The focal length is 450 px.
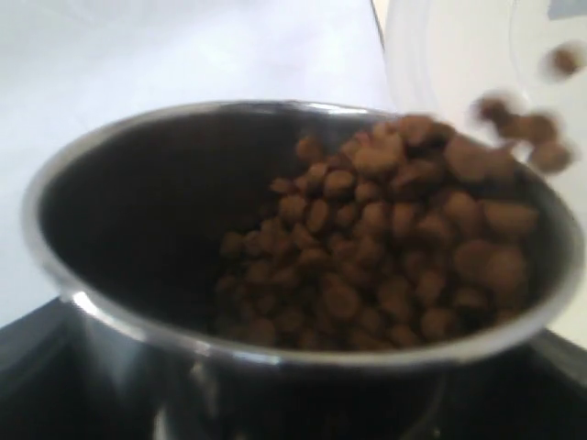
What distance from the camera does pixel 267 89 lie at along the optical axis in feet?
1.200

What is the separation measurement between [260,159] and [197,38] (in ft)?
0.794

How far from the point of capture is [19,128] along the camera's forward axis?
30.9cm

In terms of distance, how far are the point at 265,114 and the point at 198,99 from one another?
22.5 centimetres

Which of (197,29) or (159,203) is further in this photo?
(197,29)

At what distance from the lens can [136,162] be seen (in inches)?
4.76

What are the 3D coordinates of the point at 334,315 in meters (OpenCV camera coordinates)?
(0.008, 0.023, 0.090)

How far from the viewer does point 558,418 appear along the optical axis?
0.067 meters

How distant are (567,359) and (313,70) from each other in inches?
13.32

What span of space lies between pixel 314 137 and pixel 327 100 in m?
0.253

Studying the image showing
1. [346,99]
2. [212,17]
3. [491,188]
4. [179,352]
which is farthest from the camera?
[346,99]

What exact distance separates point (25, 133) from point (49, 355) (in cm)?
29.2

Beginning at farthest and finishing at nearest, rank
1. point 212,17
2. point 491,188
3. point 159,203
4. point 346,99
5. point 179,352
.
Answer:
point 346,99
point 212,17
point 159,203
point 491,188
point 179,352

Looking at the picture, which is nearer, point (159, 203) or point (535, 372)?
point (535, 372)

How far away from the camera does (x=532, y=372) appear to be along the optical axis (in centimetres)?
7.1

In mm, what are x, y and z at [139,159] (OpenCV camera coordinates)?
(-41, -11, 121)

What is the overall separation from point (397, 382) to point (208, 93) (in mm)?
317

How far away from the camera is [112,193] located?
116mm

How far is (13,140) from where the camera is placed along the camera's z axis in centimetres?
30.8

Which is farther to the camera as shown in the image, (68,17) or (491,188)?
(68,17)

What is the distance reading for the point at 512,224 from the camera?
98 mm

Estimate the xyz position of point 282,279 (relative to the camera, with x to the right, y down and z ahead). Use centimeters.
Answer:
(-0.2, 1.8, 10.4)

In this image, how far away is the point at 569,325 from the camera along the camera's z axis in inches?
11.94
